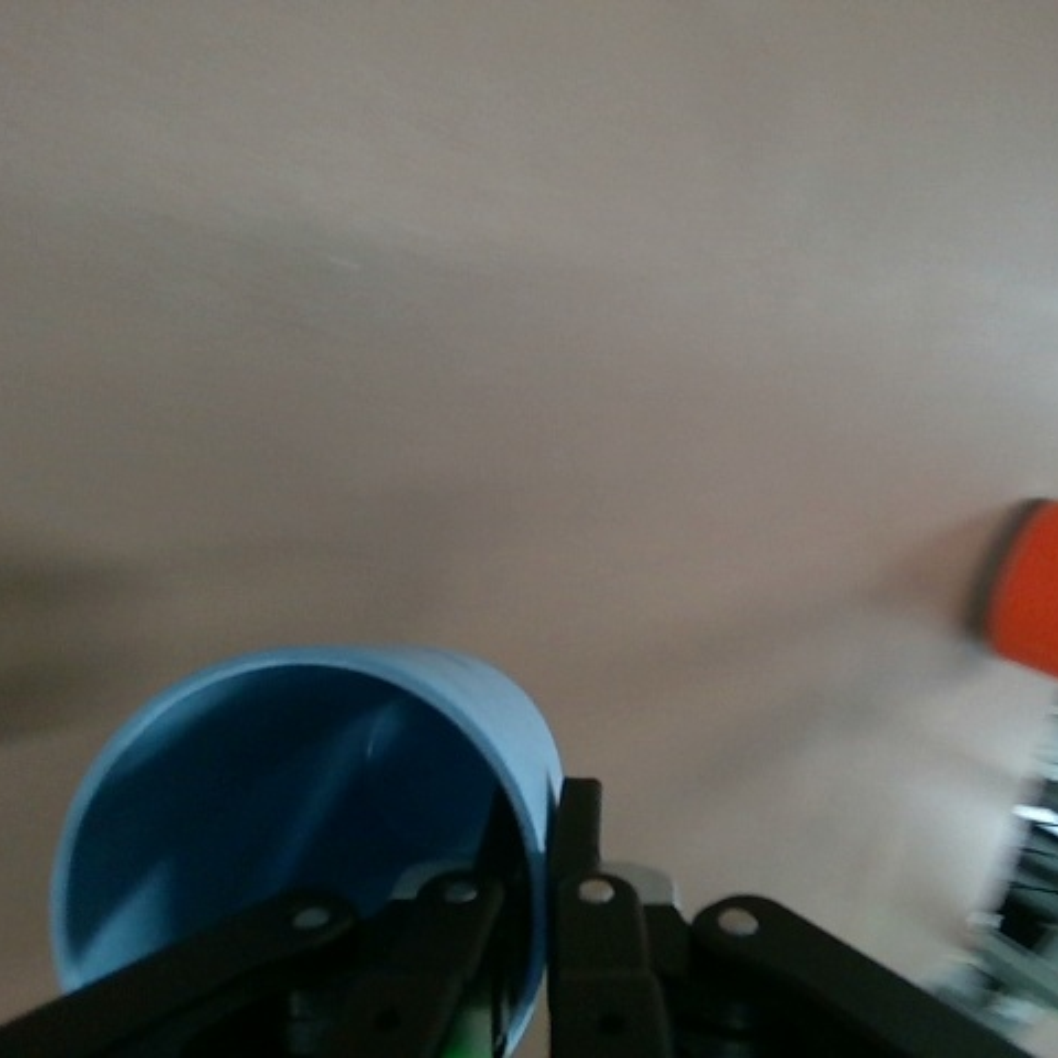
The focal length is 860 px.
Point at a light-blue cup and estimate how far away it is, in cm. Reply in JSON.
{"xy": [333, 770], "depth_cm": 20.7}
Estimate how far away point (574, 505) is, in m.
0.428
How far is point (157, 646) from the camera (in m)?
0.304
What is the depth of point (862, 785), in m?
0.822
